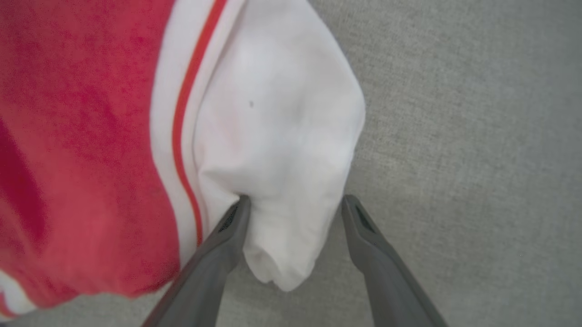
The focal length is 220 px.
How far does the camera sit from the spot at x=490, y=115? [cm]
around 11.7 cm
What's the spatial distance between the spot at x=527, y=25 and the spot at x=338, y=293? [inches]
around 7.7 in
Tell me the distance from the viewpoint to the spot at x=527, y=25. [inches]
around 5.1 in
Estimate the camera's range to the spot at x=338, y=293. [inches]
around 4.1 in
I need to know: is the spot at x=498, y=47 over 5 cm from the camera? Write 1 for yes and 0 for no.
1
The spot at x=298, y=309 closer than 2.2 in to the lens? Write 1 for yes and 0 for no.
0
